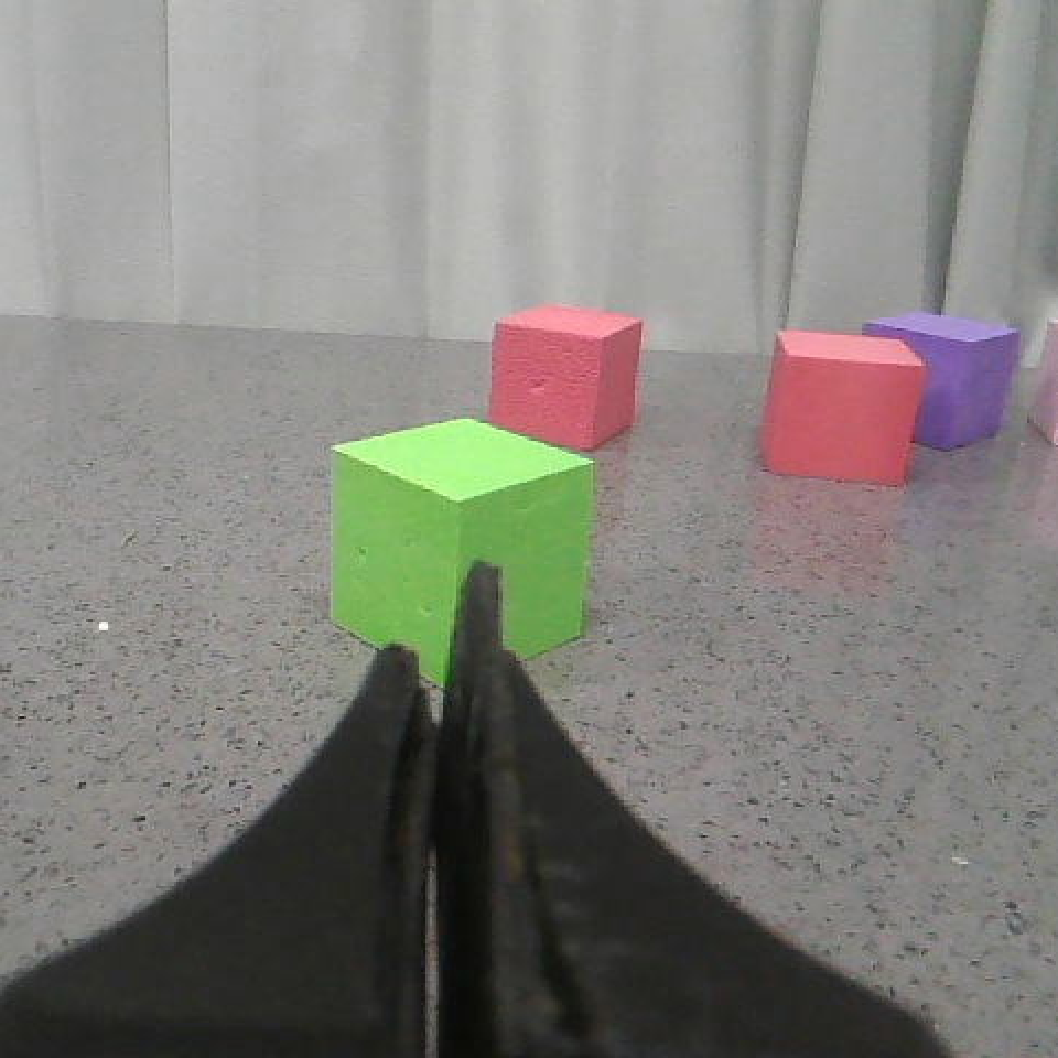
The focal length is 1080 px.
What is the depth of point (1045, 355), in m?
0.631
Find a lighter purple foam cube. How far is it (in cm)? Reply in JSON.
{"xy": [968, 353], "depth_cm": 56.2}
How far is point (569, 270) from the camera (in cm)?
77.9
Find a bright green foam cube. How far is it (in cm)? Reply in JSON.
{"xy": [439, 497], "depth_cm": 30.8}
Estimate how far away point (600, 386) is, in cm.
54.4
